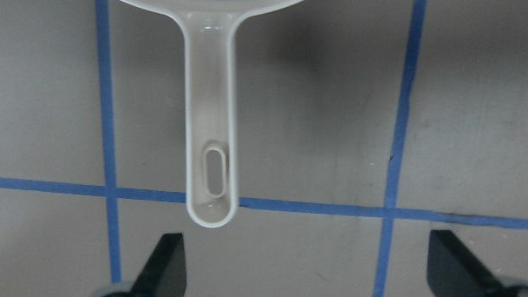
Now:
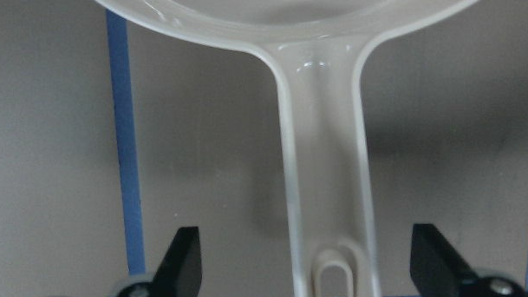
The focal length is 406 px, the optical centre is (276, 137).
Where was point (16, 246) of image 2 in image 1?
[28, 137]
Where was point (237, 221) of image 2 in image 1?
[179, 136]
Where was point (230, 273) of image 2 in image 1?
[172, 172]
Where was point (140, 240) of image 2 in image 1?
[112, 142]
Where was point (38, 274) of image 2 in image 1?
[42, 158]
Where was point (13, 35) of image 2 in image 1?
out of view
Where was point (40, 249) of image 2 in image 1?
[44, 141]
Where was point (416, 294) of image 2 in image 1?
[303, 202]
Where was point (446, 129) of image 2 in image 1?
[329, 86]
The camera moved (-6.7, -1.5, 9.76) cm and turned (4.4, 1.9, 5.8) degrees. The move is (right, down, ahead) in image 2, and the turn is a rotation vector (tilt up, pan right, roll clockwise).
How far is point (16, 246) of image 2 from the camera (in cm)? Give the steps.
Match in image 1: (28, 137)
Lens distortion: small
Without the rotation = (28, 137) rotated by (-4.4, -1.9, -5.8) degrees = (11, 195)
Disparity in y = 195 - 246 = -51 px
Pixels from centre = 195 - 137 = 58 px
Depth = (focal length × move down - pixels from centre × move ahead) / disparity = (406 × (-1.5) - 58 × 9.76) / (-51) = (-609 - 566.08) / (-51) = -1175.08 / (-51) = 23.0 cm
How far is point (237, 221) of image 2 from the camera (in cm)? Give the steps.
Match in image 1: (179, 136)
Lens distortion: small
Without the rotation = (179, 136) rotated by (-4.4, -1.9, -5.8) degrees = (166, 178)
Disparity in x = 166 - 237 = -71 px
Pixels from centre = 166 - 276 = -110 px
Depth = (focal length × move right - pixels from centre × move ahead) / disparity = (406 × (-6.7) - (-110) × 9.76) / (-71) = (-2720.2 - (-1073.6)) / (-71) = -1646.6 / (-71) = 23.2 cm
